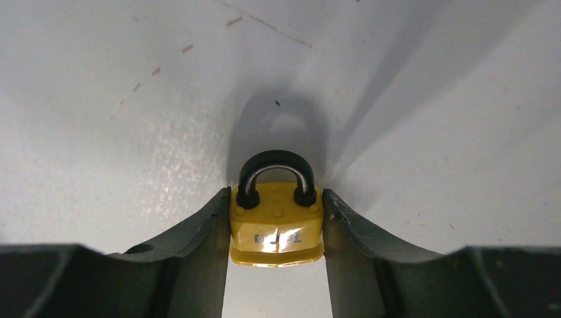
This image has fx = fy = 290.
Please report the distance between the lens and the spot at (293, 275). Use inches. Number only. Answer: 9
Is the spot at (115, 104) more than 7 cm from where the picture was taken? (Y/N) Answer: Y
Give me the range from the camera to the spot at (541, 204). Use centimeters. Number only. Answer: 18
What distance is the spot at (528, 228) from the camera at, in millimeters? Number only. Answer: 204
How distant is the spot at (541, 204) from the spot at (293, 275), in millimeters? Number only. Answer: 182
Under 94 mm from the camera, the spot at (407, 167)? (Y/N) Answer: N
